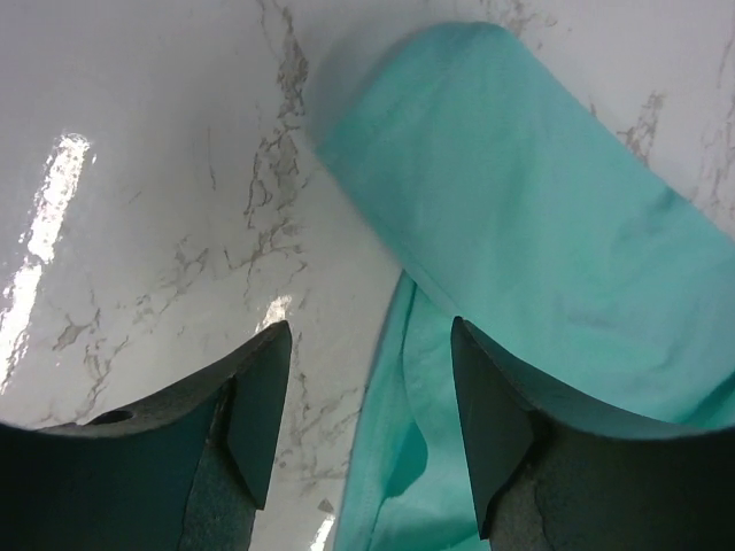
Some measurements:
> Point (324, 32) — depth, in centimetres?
15.9cm
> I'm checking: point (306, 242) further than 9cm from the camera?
yes
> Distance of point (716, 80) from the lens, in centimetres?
25.4cm
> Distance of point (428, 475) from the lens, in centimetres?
24.7cm
